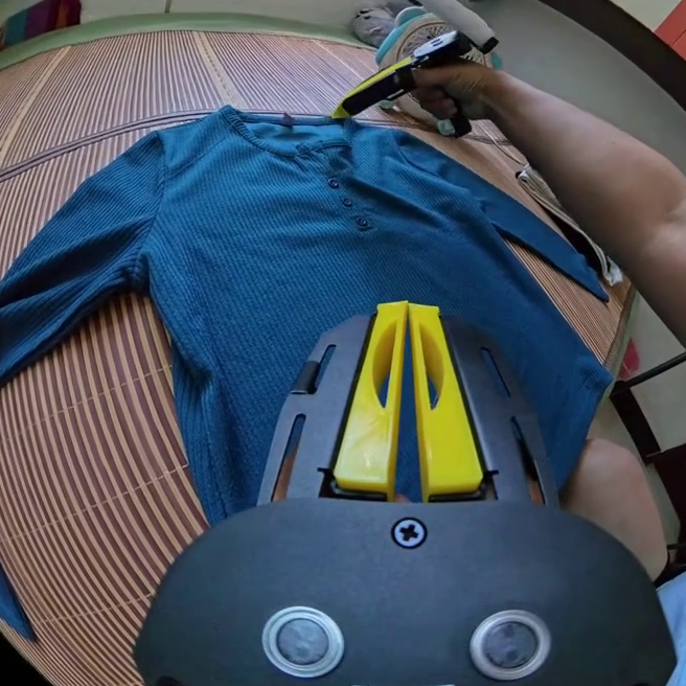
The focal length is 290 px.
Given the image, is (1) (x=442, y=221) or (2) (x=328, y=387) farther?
(1) (x=442, y=221)

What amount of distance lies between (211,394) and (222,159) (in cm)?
26.6

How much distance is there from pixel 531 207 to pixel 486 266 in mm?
336

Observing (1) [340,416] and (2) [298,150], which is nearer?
(1) [340,416]

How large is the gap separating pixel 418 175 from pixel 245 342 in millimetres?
372

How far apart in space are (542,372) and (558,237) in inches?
15.27

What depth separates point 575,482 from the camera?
27.3cm

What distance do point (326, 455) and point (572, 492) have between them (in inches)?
14.91

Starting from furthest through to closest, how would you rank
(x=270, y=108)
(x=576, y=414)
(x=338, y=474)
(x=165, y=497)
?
(x=270, y=108), (x=576, y=414), (x=165, y=497), (x=338, y=474)

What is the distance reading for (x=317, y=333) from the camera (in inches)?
10.17

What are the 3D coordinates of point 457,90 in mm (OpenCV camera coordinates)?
(117, -282, 234)

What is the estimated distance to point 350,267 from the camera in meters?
0.298

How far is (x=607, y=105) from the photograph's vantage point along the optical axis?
60.1 centimetres

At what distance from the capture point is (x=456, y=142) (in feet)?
1.821

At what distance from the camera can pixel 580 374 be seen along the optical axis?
0.348 meters

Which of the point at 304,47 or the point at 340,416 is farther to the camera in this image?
the point at 304,47

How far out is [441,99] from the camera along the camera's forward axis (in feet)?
0.830

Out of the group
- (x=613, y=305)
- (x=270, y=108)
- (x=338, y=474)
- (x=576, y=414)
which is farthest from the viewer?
(x=613, y=305)

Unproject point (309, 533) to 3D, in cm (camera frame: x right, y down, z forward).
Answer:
(-0.8, 3.7, 5.2)

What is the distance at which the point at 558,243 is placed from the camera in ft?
1.615

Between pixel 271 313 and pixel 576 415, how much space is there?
0.400 metres

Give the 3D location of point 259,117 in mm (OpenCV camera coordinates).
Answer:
(-140, -327, 354)

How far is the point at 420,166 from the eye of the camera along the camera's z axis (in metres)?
0.427
